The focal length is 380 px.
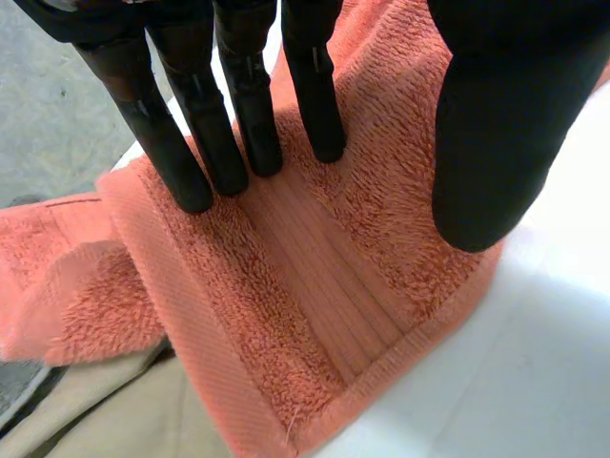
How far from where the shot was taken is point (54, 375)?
6.72 inches

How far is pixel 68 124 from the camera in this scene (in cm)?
46.1

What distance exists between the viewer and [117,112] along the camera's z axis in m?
0.488

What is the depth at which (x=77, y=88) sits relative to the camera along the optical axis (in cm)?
45.7

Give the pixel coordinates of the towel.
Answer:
(315, 316)

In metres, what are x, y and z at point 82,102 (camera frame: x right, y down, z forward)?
(-0.280, -0.162, 0.464)

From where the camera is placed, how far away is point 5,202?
43.8cm

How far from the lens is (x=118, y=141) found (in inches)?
19.59

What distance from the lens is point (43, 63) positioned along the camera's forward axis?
0.431 meters

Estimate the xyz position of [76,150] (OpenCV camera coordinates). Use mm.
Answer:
(-292, -104, 472)

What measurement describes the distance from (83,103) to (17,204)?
0.146 m

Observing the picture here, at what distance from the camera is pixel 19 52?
41.5cm

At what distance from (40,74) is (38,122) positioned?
0.179 ft
